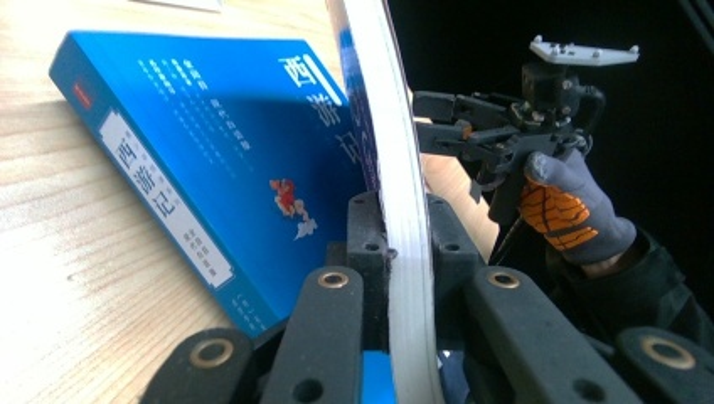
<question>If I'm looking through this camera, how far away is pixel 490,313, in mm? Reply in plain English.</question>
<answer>From the viewpoint of this photo, pixel 490,313 is 63 mm away.</answer>
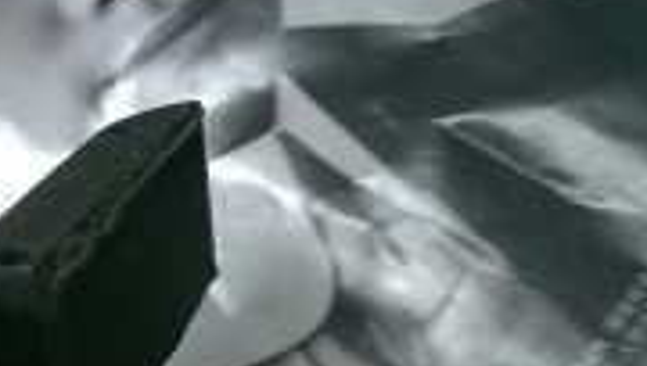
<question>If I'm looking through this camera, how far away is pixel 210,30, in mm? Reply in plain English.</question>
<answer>From the viewpoint of this photo, pixel 210,30 is 134 mm away.</answer>
